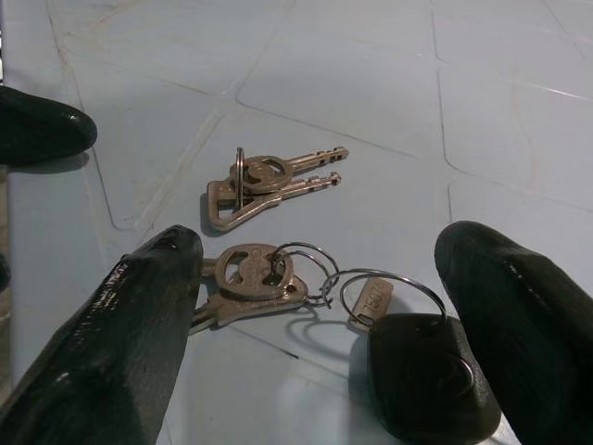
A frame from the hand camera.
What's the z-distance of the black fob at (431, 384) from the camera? That's 3.6 in.
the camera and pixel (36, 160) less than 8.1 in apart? Yes.
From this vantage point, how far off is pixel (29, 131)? Around 5.8 in.
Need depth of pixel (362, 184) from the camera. It's 6.0 in away.
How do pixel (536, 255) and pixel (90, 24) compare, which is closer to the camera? Pixel (536, 255) sits closer.
